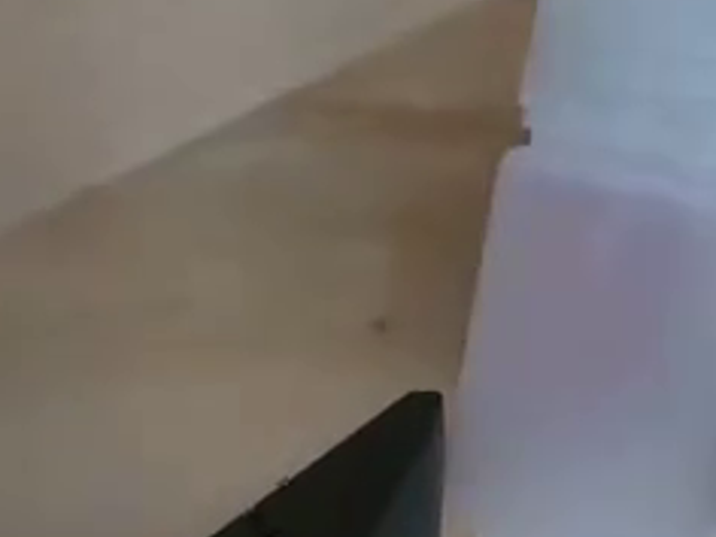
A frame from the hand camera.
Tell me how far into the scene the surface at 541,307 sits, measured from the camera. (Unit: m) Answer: Roughly 0.099 meters.
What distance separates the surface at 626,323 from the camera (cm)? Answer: Roughly 9.5 centimeters.
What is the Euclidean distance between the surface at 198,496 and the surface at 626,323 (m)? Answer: Roughly 0.063 meters.
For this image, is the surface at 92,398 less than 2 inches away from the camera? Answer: No.
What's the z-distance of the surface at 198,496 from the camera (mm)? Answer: Roughly 131 millimeters.
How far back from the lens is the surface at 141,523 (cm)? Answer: Roughly 13.2 centimeters.
